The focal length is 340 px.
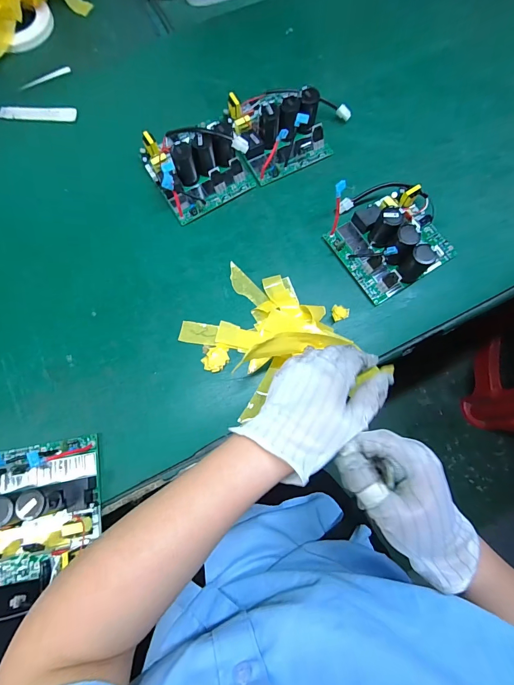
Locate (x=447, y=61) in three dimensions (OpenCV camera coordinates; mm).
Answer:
(320, -472, 576)

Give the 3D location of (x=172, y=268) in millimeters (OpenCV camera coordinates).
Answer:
(-115, -101, 466)

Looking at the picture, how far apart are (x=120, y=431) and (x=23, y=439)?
118 millimetres

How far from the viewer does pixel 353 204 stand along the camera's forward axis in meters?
0.471

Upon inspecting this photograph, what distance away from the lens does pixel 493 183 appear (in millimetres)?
491

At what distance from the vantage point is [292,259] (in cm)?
46.6

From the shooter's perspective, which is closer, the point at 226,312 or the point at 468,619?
the point at 468,619

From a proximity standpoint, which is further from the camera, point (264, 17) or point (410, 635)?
point (264, 17)

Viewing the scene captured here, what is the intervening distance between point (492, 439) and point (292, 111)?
1.140 meters

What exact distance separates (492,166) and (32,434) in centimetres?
72.3

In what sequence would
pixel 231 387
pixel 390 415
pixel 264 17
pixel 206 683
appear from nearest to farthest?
1. pixel 206 683
2. pixel 231 387
3. pixel 264 17
4. pixel 390 415

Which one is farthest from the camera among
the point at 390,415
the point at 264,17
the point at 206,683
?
the point at 390,415

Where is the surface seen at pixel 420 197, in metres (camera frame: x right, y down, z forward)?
(0.226, -0.201, 0.475)

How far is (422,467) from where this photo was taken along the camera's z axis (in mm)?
252

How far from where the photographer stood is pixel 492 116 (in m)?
0.540

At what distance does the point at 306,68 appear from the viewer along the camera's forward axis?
1.818 ft

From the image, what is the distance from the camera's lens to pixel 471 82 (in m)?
0.567

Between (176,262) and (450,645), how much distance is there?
0.456 metres

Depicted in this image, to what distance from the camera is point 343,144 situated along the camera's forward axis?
20.44 inches

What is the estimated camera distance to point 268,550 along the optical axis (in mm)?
431

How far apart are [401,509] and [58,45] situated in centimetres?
83.0

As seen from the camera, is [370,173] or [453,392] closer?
[370,173]

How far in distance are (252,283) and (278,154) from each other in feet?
0.658
